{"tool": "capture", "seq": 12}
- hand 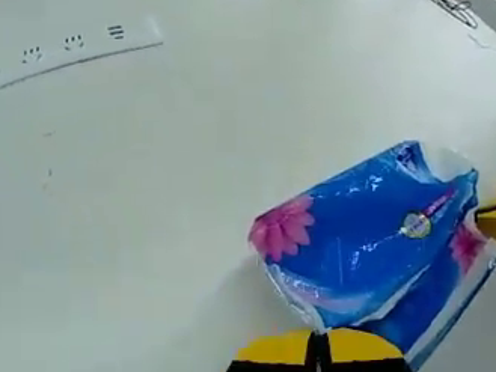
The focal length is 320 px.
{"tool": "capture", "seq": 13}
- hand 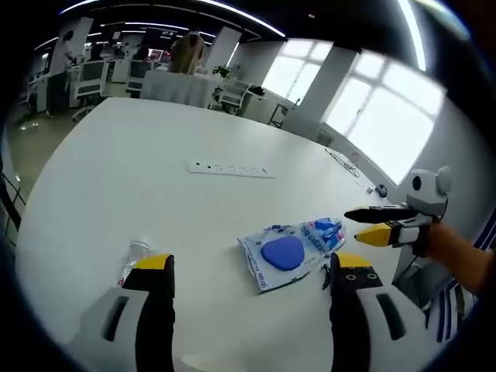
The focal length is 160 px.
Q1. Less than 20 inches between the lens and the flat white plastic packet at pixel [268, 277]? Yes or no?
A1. Yes.

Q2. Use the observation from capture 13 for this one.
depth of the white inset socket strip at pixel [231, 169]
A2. 18.9 inches.

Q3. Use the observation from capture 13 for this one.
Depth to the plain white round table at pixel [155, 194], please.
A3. 11.5 inches.

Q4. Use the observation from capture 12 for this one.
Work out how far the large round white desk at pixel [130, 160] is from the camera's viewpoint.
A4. 7.3 inches.

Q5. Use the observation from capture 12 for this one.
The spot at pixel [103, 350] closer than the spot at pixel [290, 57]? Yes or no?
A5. Yes.

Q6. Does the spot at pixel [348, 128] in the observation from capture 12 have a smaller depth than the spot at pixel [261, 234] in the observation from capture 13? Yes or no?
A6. Yes.

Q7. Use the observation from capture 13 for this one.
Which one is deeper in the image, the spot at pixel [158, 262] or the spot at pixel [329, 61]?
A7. The spot at pixel [329, 61].

